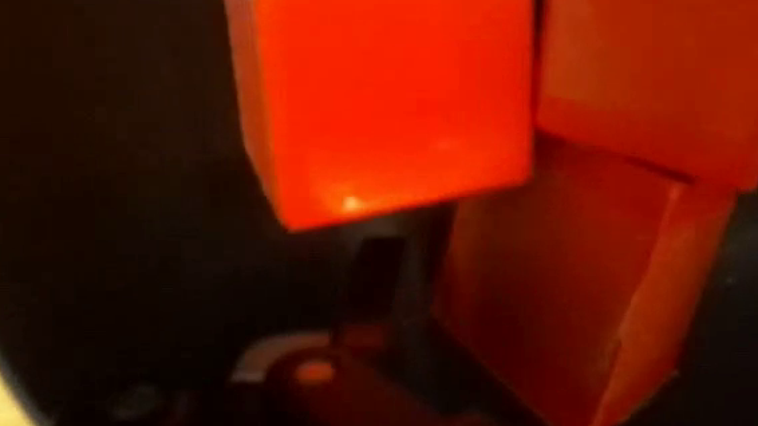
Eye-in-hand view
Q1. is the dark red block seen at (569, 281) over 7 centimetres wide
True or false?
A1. false

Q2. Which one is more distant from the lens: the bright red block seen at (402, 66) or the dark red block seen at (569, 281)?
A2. the dark red block

